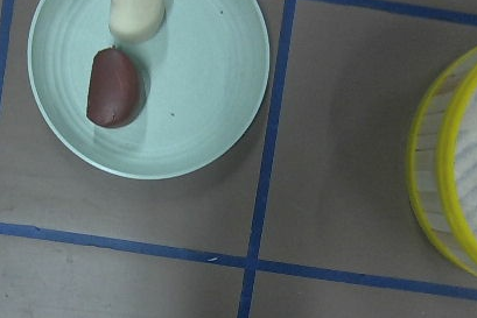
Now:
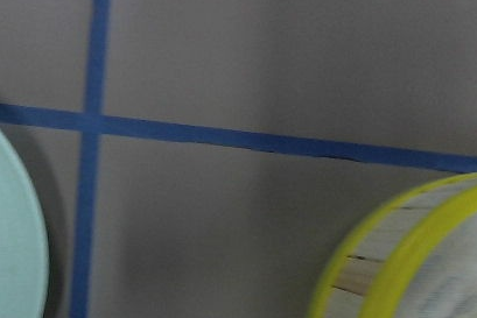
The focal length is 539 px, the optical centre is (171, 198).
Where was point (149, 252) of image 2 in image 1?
[320, 71]
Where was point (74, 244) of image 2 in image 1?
[276, 63]
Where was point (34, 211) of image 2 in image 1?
[260, 37]
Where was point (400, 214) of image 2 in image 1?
out of view
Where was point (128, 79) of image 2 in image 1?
out of view
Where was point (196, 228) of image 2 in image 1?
[349, 59]
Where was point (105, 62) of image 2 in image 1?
out of view
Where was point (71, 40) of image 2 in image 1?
out of view
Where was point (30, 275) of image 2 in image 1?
[254, 76]
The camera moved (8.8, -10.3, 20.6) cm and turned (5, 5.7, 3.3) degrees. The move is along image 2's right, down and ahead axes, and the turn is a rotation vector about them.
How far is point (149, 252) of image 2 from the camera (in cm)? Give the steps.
Match in image 1: (320, 71)
Lens distortion: small
Corrected for the turn = (320, 71) rotated by (-5, -5.7, -3.3) degrees = (256, 115)
Shift in y = 115 - 252 = -137 px
Pixels from centre = 115 - 198 = -83 px
Depth = (focal length * move down - pixels from centre * move ahead) / shift = (539 * (-10.3) - (-83) * 20.6) / (-137) = (-5551.7 - (-1709.8)) / (-137) = -3841.9 / (-137) = 28.0 cm
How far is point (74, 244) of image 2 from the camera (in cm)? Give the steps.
Match in image 1: (276, 63)
Lens distortion: small
Corrected for the turn = (276, 63) rotated by (-5, -5.7, -3.3) degrees = (214, 109)
Shift in x = 214 - 74 = 140 px
Pixels from centre = 214 - 171 = 43 px
Depth = (focal length * move right - pixels from centre * move ahead) / shift = (539 * 8.8 - 43 * 20.6) / 140 = (4743.2 - 885.8) / 140 = 3857.4 / 140 = 27.6 cm
